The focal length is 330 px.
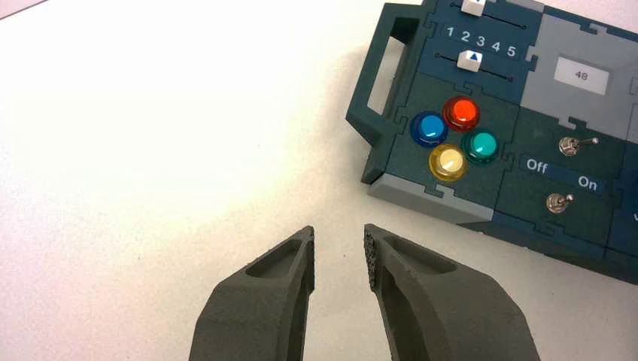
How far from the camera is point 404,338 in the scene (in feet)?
0.343

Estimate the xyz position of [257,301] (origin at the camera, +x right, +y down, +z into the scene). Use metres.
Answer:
(-0.014, 0.028, 0.076)

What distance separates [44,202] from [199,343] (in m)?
0.394

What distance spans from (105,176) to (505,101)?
414 millimetres

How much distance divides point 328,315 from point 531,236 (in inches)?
8.12

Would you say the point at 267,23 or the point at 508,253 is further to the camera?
the point at 267,23

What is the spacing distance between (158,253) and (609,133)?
17.83 inches

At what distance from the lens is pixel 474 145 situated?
276mm

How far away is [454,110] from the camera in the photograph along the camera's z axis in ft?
0.920

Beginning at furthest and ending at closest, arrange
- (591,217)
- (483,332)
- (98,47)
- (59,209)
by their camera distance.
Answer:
(98,47)
(59,209)
(591,217)
(483,332)

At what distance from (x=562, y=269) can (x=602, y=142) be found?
14.8cm

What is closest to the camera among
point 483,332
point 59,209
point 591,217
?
point 483,332

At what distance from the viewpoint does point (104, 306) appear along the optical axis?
0.338 metres

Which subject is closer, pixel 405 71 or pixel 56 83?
pixel 405 71

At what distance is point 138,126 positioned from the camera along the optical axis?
0.368 m

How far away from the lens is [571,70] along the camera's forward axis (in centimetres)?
29.9

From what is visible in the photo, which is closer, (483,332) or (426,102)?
(483,332)

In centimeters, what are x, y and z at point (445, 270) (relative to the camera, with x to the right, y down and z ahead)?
(3.5, 2.4, 8.9)

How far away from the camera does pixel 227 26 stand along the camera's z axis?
0.390 m

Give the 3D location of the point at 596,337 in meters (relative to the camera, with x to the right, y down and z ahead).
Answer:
(0.296, 0.166, 0.344)

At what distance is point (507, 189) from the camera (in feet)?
0.916

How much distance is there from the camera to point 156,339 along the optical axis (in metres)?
0.334

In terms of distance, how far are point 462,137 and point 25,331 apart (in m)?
0.470
